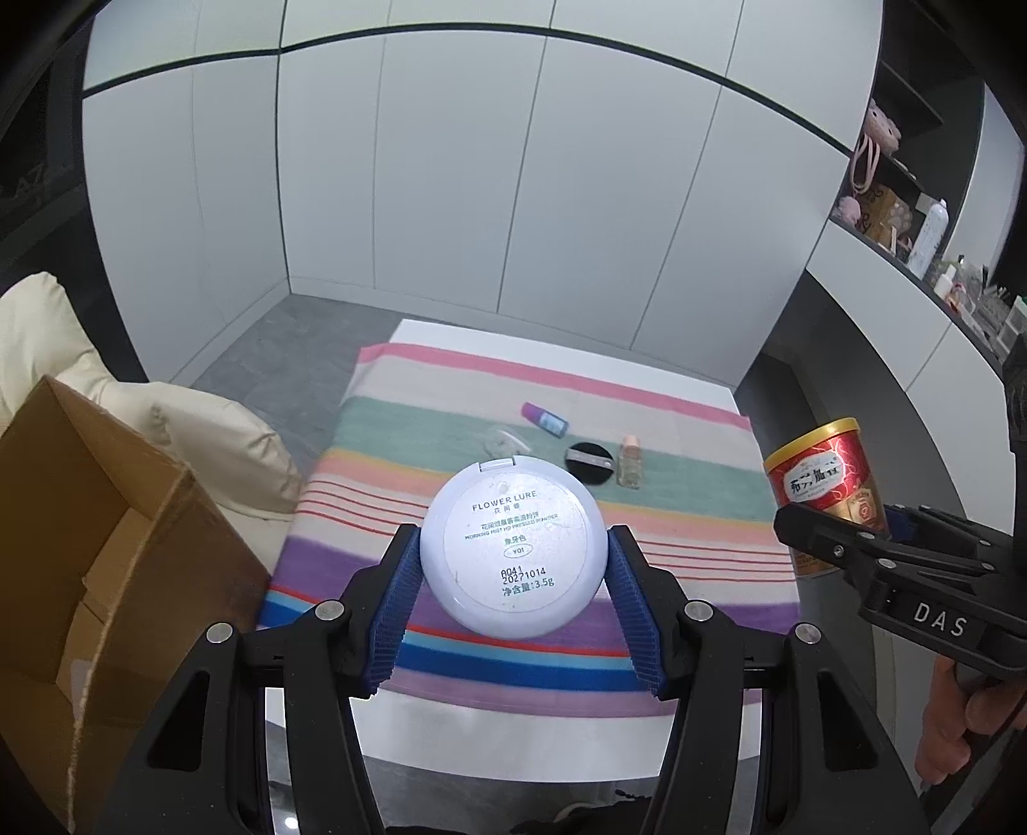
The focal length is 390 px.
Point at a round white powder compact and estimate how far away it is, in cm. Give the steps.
Position in the image: (511, 534)
Edges: (422, 566), (605, 530)
Size in the image = √((605 − 422)² + (566 − 530)²) = 187 px
Actual size ≈ 5.5 cm
Depth = focal length × actual size ÷ size in the image = 390 × 5.5 ÷ 187 = 11.5 cm
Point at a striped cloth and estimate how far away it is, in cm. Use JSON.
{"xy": [418, 410], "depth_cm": 44.7}
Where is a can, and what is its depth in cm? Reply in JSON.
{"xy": [821, 471], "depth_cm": 13.0}
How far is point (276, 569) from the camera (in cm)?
29.4
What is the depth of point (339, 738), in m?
0.043
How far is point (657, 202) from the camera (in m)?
0.903
